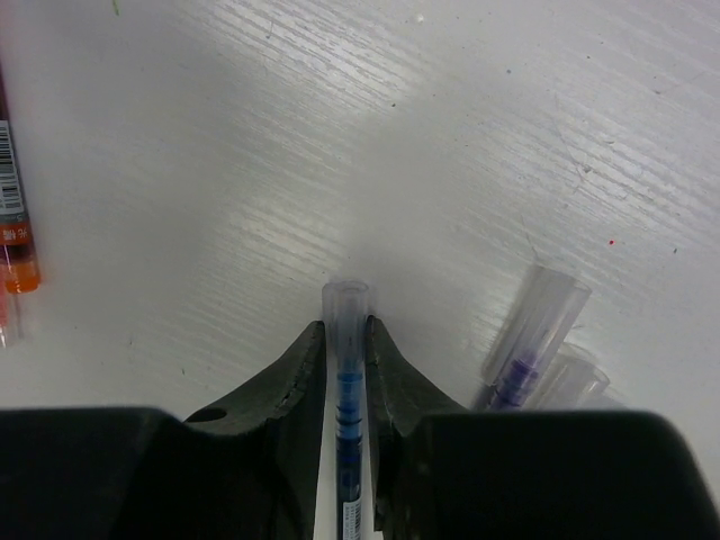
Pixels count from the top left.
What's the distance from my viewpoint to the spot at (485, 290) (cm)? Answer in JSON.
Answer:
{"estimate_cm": 13.9}
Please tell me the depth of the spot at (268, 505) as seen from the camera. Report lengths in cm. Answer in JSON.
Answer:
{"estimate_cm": 6.2}
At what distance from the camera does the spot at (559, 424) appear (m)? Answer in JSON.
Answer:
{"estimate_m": 0.034}
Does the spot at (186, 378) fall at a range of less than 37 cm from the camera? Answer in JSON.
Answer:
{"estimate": true}
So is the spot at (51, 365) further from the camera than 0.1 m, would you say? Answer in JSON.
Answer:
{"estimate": true}
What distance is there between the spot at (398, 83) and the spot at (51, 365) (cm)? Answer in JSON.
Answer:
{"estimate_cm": 16.3}
